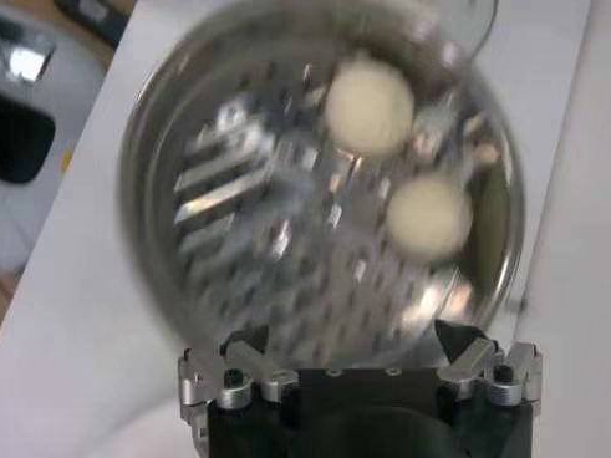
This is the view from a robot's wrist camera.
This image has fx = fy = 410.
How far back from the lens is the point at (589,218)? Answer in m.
0.497 metres

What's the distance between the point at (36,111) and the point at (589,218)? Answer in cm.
105.9 centimetres

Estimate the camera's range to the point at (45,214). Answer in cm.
93.2 centimetres

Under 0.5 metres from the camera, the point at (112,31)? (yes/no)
no

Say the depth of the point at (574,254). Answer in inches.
19.7 inches

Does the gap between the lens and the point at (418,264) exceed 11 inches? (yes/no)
yes

